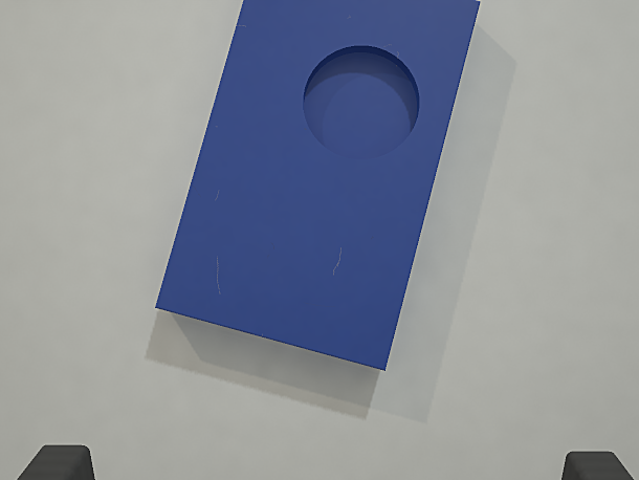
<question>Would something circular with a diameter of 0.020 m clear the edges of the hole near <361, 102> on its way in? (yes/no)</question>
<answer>Yes.</answer>
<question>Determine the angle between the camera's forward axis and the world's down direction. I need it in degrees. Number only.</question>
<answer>5</answer>
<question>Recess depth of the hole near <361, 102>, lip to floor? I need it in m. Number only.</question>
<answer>0.005</answer>
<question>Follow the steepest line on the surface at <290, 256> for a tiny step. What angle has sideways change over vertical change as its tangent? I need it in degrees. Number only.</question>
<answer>90</answer>
